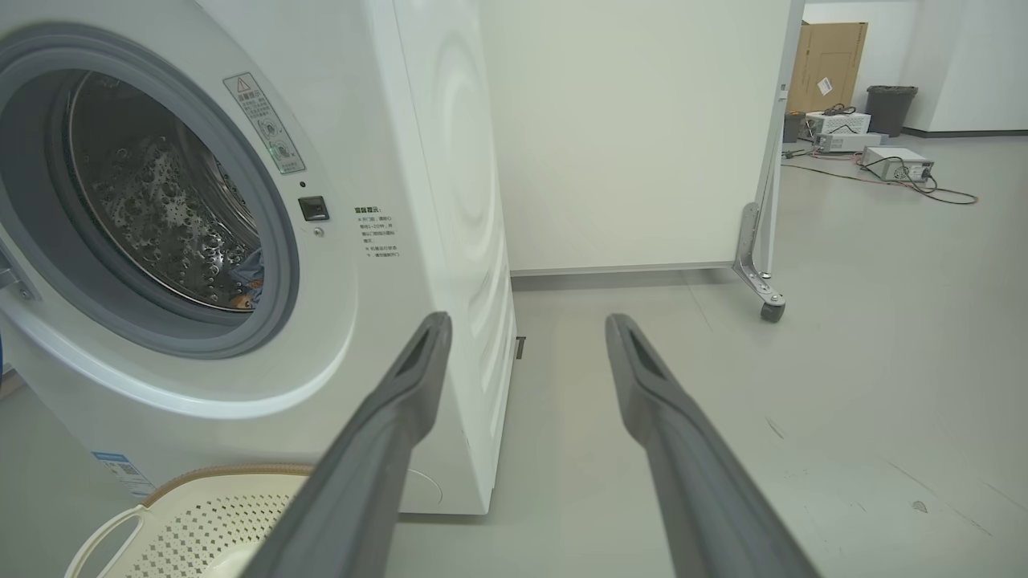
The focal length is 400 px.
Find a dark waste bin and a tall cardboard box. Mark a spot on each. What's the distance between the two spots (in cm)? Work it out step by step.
Dark waste bin: at (891, 107), depth ~ 217.2 cm
Tall cardboard box: at (828, 63), depth ~ 222.5 cm
Gap in the image plane ~ 43.3 cm
Depth gap = 222.5 - 217.2 = 5.3 cm
Total distance = sqrt(gap in the image plane**2 + depth gap**2) = sqrt(43.3**2 + 5.3**2) = 43.6 cm
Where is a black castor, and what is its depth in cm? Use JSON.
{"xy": [771, 308], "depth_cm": 87.1}
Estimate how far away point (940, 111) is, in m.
1.997
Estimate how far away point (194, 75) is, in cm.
29.1
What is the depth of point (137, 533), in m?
0.442
